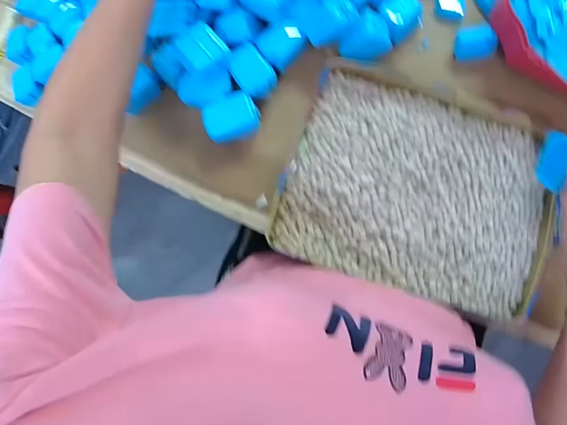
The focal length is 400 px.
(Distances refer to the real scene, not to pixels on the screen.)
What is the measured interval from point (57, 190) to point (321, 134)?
282mm

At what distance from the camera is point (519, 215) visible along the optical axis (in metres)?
0.411

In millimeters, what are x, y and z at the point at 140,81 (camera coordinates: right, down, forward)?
(-171, -154, 438)

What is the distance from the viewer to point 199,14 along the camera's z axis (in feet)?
1.466

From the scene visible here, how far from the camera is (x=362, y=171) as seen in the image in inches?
16.36

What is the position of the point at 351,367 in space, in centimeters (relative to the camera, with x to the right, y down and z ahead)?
(4.3, 10.0, 24.2)

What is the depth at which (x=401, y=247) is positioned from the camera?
1.324 feet

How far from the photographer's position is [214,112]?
43.9 centimetres

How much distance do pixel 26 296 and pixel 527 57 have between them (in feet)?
1.720

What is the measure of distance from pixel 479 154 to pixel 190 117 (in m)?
0.357

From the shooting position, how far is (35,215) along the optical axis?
8.65 inches

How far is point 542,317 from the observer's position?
1.441ft

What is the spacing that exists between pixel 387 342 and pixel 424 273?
0.156 m

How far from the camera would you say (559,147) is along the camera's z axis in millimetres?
352

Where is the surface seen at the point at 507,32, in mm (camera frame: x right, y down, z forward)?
(276, -214, 397)

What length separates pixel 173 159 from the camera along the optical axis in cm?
49.0
